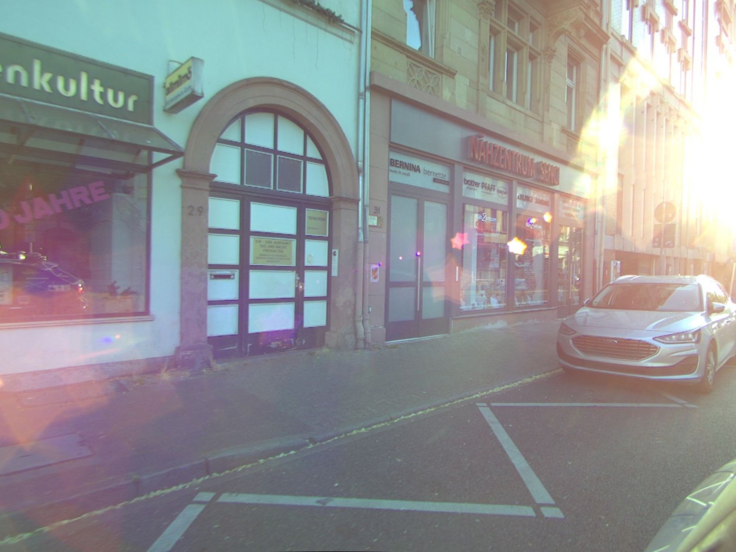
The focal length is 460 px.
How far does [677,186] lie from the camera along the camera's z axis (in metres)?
21.3

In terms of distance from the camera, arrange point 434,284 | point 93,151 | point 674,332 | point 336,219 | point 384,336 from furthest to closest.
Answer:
point 434,284 > point 384,336 > point 336,219 > point 674,332 > point 93,151

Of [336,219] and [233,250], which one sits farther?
[336,219]

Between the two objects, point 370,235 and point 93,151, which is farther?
point 370,235

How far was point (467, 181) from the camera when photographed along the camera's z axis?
10541 mm

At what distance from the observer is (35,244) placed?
911 cm

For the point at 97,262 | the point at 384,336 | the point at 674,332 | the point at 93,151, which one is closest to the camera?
the point at 93,151

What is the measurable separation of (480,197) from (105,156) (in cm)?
792

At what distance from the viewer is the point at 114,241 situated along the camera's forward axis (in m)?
5.78

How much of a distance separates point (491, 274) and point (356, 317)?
6.75 m

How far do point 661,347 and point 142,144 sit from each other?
628cm

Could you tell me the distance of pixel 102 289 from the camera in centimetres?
534

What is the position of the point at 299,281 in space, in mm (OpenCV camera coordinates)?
(-1107, 82, 7276)

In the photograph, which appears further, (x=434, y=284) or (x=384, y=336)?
(x=434, y=284)

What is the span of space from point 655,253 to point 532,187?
42.5 feet

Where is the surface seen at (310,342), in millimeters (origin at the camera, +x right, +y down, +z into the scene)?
(-951, 1052, 7498)

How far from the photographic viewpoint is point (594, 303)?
751 centimetres

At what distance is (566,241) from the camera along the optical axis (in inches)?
622

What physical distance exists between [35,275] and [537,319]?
12028mm

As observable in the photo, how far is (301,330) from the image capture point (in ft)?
24.0

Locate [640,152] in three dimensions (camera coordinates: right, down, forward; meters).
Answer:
(10.59, -4.64, 18.63)

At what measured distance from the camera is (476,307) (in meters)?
10.6

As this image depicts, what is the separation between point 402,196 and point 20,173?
6701 millimetres
